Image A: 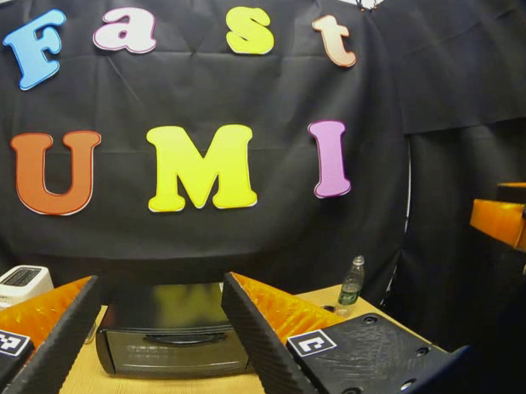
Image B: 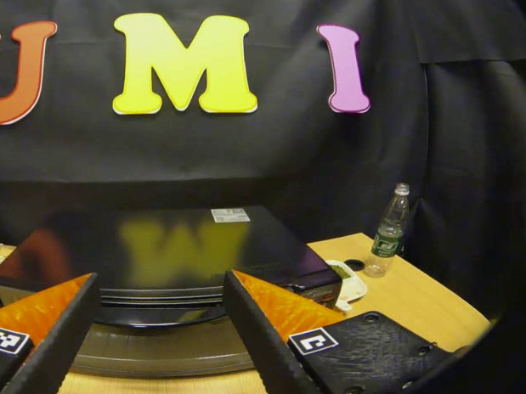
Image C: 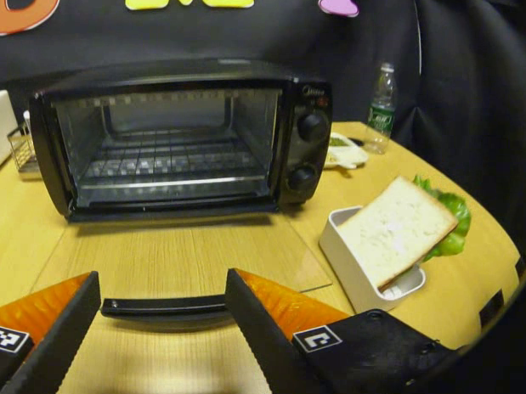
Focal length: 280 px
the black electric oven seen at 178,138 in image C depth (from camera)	0.432 m
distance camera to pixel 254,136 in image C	0.358 m
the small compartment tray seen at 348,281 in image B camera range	0.460 m
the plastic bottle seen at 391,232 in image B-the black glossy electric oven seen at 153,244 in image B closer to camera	the black glossy electric oven
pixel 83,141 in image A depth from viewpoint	0.616 m
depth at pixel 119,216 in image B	0.298 m
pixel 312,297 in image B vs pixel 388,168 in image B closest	pixel 312,297 in image B
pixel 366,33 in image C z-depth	0.658 m
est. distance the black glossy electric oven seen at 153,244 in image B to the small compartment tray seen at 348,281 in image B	0.366 m
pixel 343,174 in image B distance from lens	0.717 m
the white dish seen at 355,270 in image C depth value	0.238 m
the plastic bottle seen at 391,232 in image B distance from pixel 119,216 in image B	0.444 m
